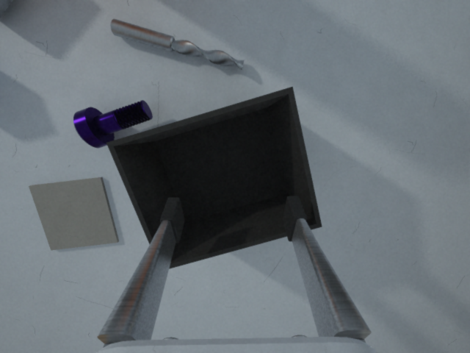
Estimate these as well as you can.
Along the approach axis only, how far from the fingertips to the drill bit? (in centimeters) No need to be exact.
Roughly 10 cm
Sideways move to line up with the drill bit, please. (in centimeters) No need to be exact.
Left by 5 cm
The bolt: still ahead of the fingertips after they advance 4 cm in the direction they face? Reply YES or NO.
YES
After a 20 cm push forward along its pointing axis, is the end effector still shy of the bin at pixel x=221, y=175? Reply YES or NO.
NO
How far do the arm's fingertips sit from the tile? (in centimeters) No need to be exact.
Roughly 16 cm
